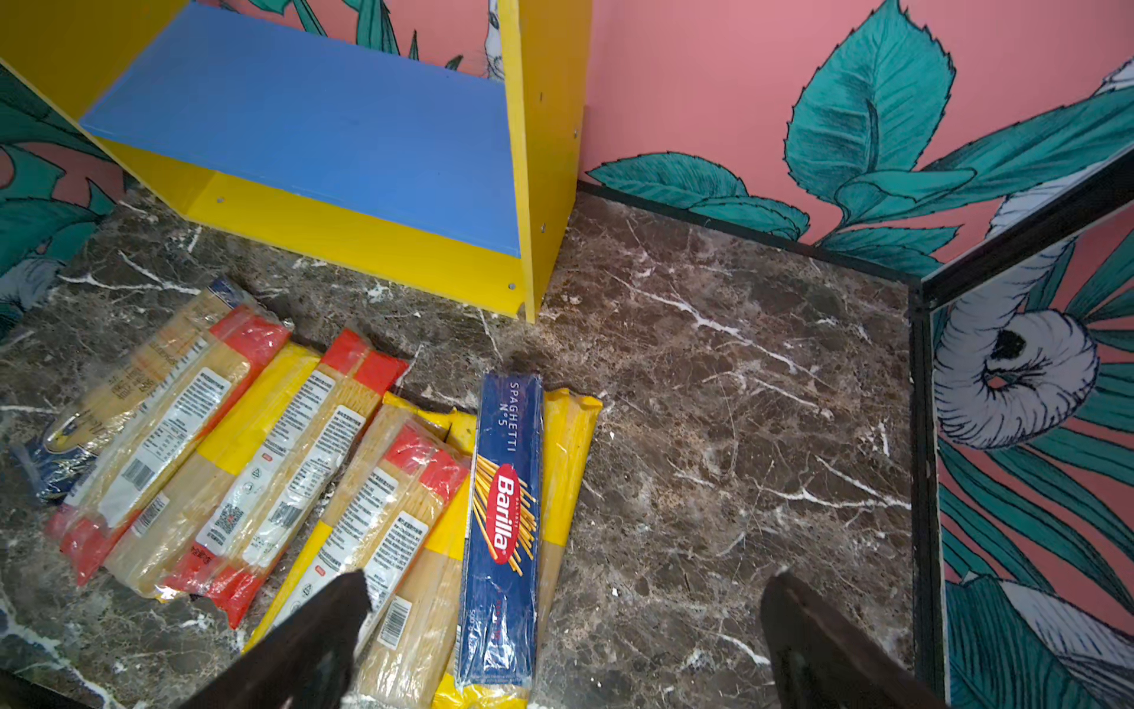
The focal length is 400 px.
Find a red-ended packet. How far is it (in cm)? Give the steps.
Position in the image: (234, 350)
Edges: (135, 417), (185, 458)
Size in pixels = sqrt((185 - 135)**2 + (458 - 417)**2) = 65 px
Actual size ~ 6.8 cm
Depth = focal length * actual size / size in pixels = 400 * 6.8 / 65 = 41.8 cm
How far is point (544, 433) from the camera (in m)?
0.431
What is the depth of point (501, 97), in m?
0.458
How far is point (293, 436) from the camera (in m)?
0.427
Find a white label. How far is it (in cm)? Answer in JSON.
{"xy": [195, 405], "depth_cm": 42.3}
